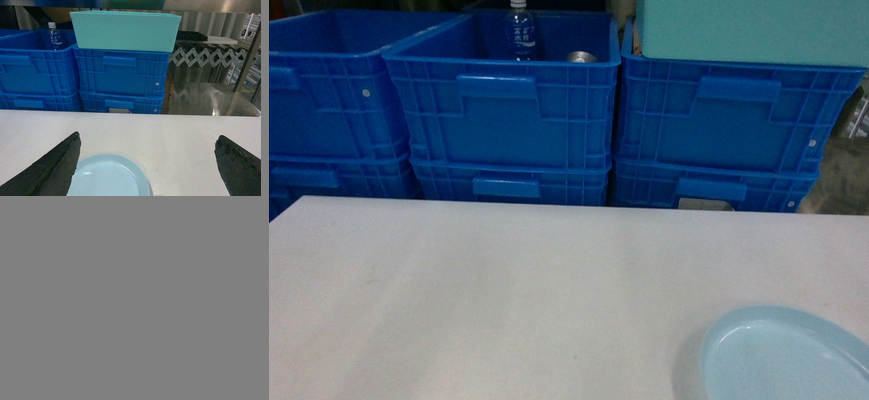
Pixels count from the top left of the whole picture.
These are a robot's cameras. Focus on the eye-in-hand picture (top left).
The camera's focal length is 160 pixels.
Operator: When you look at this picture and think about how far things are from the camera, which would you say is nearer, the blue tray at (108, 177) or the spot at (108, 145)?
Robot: The blue tray at (108, 177).
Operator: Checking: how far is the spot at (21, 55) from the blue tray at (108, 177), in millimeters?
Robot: Approx. 441 millimeters.
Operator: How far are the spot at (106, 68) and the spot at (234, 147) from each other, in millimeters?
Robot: Approx. 501 millimeters.
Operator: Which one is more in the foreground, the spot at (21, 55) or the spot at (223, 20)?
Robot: The spot at (21, 55).
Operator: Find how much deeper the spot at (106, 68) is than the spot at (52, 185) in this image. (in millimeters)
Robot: Approx. 476 millimeters.
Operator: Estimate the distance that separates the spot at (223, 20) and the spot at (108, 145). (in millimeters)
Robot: Approx. 1944 millimeters.
